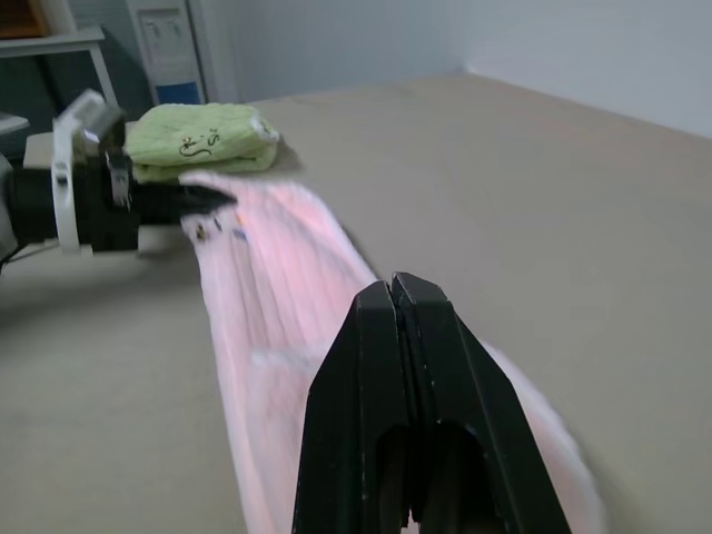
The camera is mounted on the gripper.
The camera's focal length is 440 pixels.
Q1. the depth at the spot at column 247, row 175? [cm] Format: JSON
A1. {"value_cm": 48.9}

Q2. I'd like to know the distance between the spot at column 198, row 452 and the spot at column 436, row 82. [cm] Format: JSON
A2. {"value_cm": 79.3}

Q3. Give the depth of the spot at column 436, row 82 relative to the camera. [cm] Format: JSON
A3. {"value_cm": 83.1}

Q4. what is distance of the spot at column 198, row 452 to the camera
[cm] Format: JSON
A4. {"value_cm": 20.5}

Q5. What distance separates the spot at column 217, row 233 from the camera? [cm] Format: JSON
A5. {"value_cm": 32.8}

Q6. Measure the spot at column 454, row 324 to the spot at column 217, row 233, straight line. [cm] Format: JSON
A6. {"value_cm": 28.3}

